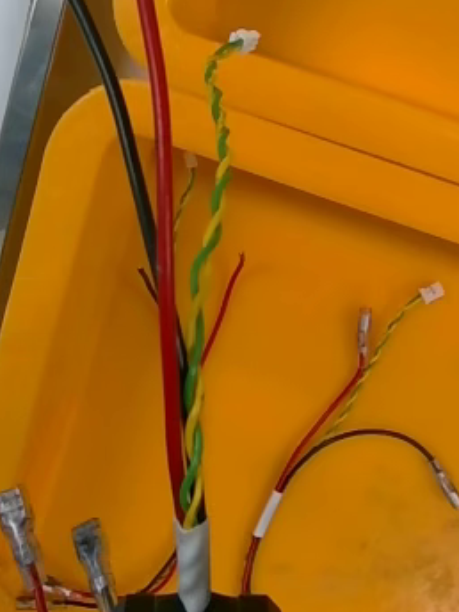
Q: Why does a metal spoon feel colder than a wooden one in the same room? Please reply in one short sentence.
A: Metal conducts heat away from the hand faster than wood does.
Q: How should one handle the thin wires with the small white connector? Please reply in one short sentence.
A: Hold the connector by its housing and avoid pulling on the thin wires.
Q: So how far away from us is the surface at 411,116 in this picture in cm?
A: 19.1cm.
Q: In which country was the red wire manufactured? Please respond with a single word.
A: Unknown
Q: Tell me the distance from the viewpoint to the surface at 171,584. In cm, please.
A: 31.1cm.
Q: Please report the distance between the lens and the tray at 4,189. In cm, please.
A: 24.0cm.
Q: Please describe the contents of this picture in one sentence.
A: Several wires, including red, black, and twisted green and yellow ones, some fitted with connectors or metal terminals, are seen in and above yellow-orange plastic containers.
